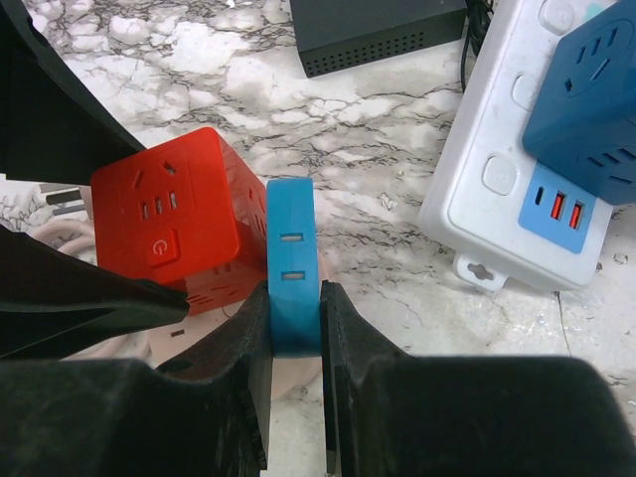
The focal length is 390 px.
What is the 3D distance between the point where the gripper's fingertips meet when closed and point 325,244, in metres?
0.079

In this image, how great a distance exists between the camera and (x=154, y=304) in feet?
0.444

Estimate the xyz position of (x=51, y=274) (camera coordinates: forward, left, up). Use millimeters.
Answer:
(96, 67, -8)

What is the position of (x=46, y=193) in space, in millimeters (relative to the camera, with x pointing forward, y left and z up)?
(269, 192, 34)

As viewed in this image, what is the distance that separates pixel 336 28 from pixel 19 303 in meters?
0.215

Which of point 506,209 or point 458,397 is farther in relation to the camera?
point 506,209

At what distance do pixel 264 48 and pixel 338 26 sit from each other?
62 mm

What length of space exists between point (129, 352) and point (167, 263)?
123mm

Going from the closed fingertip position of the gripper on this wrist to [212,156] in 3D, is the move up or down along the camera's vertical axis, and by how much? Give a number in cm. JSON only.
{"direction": "up", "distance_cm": 5.2}

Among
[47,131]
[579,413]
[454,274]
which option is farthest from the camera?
[454,274]

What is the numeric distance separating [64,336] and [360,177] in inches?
6.49

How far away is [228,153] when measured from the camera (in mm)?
160

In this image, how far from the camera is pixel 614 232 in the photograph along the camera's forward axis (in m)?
0.198

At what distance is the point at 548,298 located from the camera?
19.7 cm

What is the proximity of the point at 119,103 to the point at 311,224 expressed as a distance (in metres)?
0.228

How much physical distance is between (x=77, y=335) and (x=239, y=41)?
0.223 meters

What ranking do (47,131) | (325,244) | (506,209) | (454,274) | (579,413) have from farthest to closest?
(325,244)
(454,274)
(506,209)
(47,131)
(579,413)

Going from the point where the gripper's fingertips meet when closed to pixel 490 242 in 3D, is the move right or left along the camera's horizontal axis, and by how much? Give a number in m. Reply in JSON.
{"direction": "right", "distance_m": 0.077}

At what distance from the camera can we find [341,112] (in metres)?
0.244

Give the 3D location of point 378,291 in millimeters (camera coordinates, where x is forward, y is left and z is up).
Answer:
(214, -31, -28)

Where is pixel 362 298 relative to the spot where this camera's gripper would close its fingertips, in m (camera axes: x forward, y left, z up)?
(0.065, -0.028, -0.012)

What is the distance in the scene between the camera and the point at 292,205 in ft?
0.431

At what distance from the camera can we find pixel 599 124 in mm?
132

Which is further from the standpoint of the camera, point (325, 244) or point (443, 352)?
point (325, 244)

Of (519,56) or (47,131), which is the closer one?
(47,131)

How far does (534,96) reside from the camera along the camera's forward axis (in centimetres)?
17.2

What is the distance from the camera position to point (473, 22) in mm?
222
